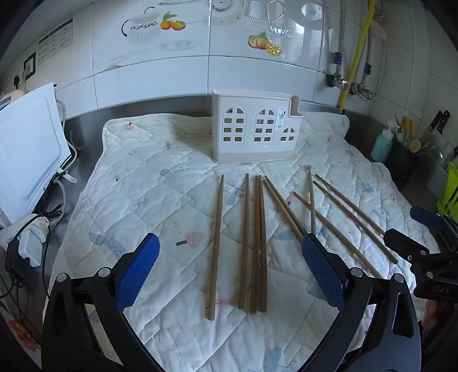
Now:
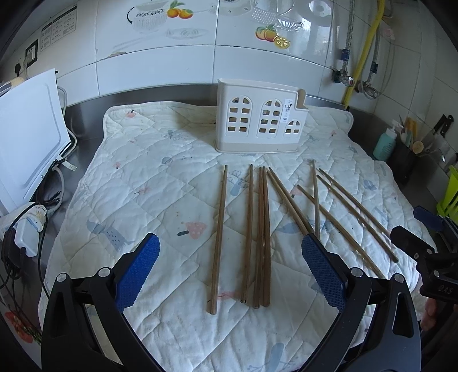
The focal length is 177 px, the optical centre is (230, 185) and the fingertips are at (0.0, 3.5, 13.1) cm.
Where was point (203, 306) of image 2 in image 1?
[202, 313]
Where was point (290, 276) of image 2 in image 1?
[287, 282]
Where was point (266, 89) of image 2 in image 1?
[259, 98]
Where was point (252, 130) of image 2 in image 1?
[247, 140]
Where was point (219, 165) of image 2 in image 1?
[216, 176]
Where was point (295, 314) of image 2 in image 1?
[292, 319]
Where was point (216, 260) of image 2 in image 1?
[214, 268]
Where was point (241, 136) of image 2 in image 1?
[236, 145]
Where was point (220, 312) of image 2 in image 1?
[218, 317]
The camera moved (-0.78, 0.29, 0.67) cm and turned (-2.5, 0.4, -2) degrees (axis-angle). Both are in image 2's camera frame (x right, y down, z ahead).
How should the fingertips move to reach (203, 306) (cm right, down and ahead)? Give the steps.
Match in image 1: (202, 313)
Lens distortion: too large to triangulate
Estimated depth ≈ 14.7 cm
Right of the camera ≈ -2.8 cm
Down from the camera ≈ 12.4 cm
Offset = (right, down, depth) - fingertips = (-2.8, 12.4, 14.7) - (0.0, 3.5, 13.1) = (-2.8, 8.9, 1.6) cm
Between the fingers? no
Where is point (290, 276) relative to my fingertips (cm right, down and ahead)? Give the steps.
Match in image 1: (287, 282)
Lens distortion: too large to triangulate
Estimated depth ≈ 17.8 cm
Right of the camera ≈ 6.9 cm
Down from the camera ≈ 10.7 cm
Offset = (right, down, depth) - fingertips = (6.9, 10.7, 17.8) - (0.0, 3.5, 13.1) = (6.9, 7.2, 4.7) cm
Between the fingers? no
